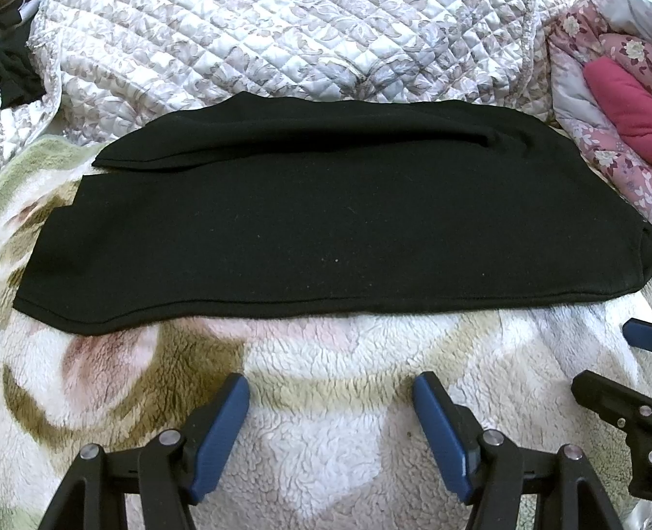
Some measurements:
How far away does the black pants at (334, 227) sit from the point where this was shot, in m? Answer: 0.169
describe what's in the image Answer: A black garment, apparently pants folded lengthwise, lies on a fluffy patterned blanket with quilted bedding behind it and black and blue gripper jaws in the foreground.
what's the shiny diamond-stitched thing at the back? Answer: A quilted bedspread
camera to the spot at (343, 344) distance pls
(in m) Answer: 0.122
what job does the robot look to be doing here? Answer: Probably folding clothes
